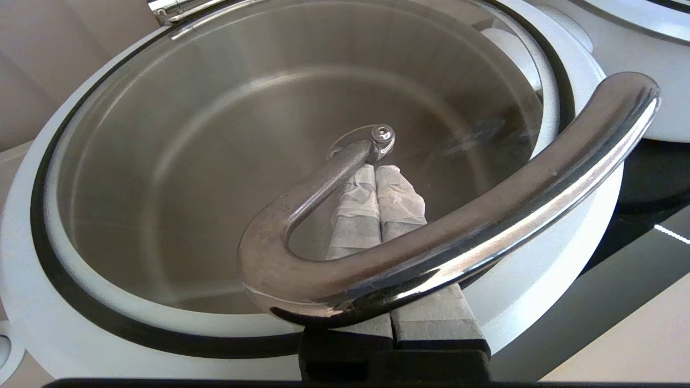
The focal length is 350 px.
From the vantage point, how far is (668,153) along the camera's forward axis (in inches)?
13.77

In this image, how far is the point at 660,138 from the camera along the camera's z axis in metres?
0.337

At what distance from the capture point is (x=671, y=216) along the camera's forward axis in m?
0.323

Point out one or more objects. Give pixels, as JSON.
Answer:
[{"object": "steel loop handle", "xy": [432, 248]}, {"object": "lid", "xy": [215, 162]}]
